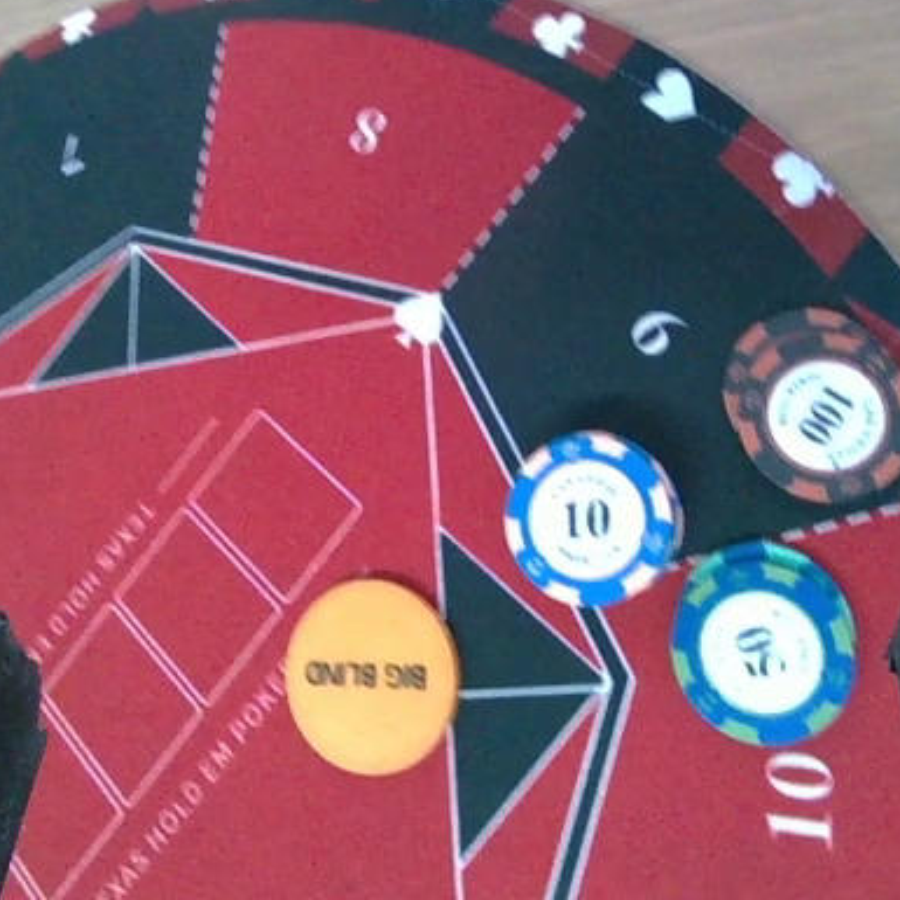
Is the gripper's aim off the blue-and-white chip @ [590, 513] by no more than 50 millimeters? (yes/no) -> no
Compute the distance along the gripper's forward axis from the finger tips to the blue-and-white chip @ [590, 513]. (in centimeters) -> 10.6
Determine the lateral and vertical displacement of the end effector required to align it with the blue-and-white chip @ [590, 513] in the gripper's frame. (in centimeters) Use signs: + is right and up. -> 3.0, -6.1
